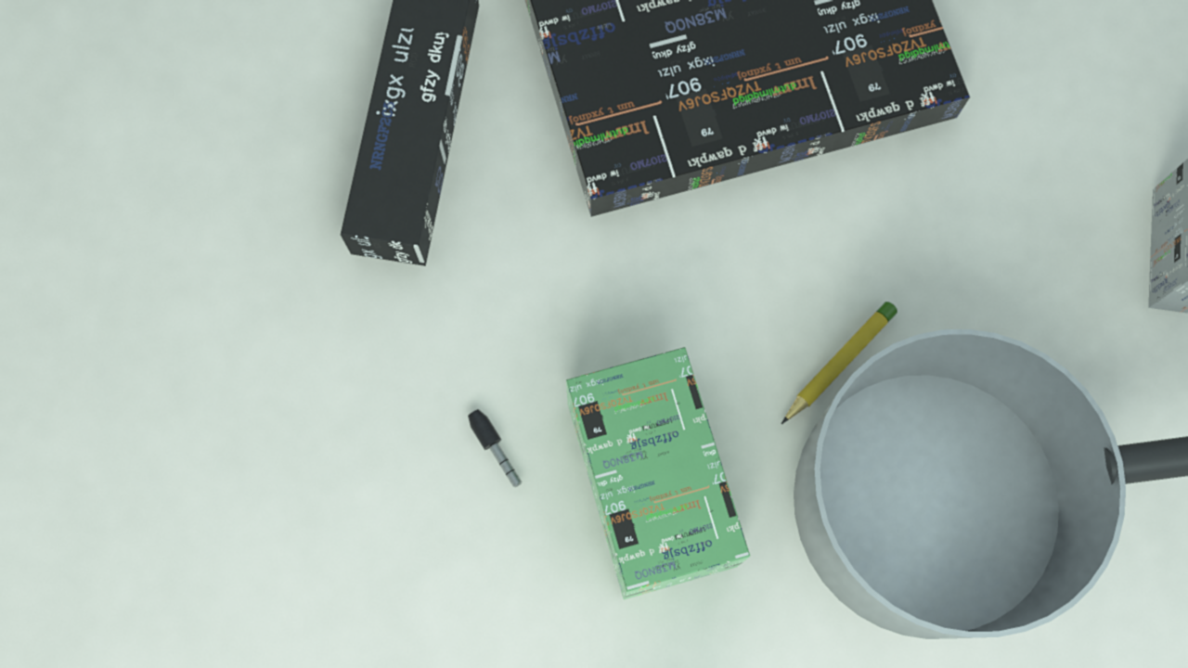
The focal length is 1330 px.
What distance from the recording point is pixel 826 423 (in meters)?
0.74

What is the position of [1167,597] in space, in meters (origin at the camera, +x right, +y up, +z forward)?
(0.347, -0.160, 0.806)

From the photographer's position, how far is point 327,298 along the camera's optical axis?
852mm

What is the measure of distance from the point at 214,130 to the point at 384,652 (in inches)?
14.14

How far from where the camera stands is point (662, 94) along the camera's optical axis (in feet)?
2.80

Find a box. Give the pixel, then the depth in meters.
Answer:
(655, 473), 0.753 meters

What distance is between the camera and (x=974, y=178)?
2.872 feet

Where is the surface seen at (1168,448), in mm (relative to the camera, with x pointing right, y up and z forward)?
(314, -63, 730)

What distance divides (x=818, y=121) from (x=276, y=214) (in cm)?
35.5

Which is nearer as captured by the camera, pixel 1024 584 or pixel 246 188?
pixel 1024 584

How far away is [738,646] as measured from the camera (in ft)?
2.62

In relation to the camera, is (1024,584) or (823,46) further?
(823,46)

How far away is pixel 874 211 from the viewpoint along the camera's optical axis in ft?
2.85

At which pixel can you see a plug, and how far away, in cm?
(492, 443), 81.9 cm

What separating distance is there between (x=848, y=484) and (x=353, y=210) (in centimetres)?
35.0

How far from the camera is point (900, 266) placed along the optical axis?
0.86 meters

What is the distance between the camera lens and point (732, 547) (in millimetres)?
743

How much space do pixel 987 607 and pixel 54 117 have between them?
0.68 m
